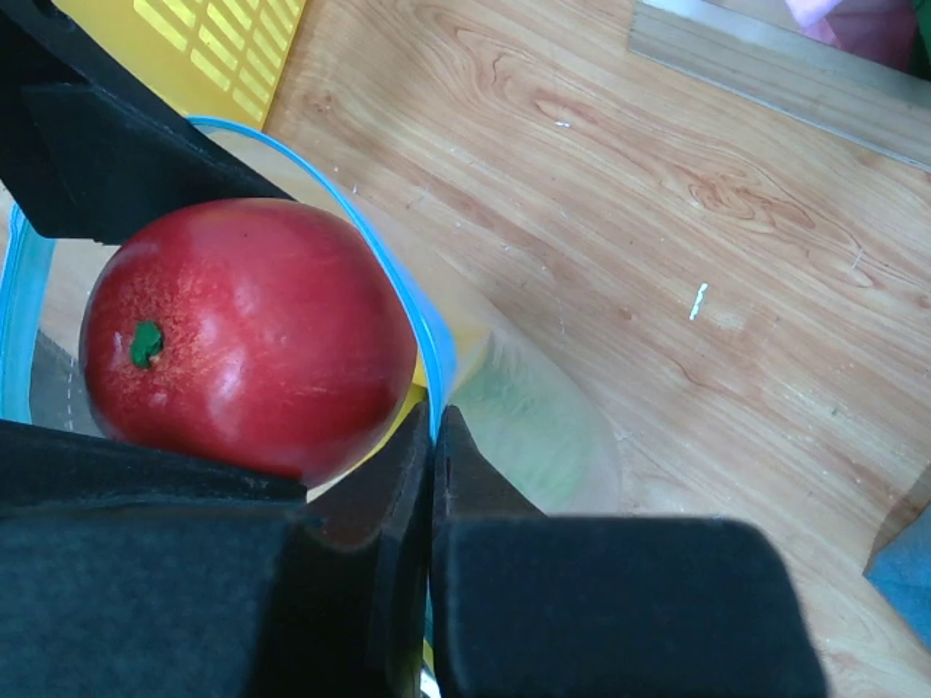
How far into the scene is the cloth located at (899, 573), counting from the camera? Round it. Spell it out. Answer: thirty-two centimetres
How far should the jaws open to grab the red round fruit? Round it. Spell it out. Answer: eight centimetres
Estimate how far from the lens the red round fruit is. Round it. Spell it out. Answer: twelve centimetres
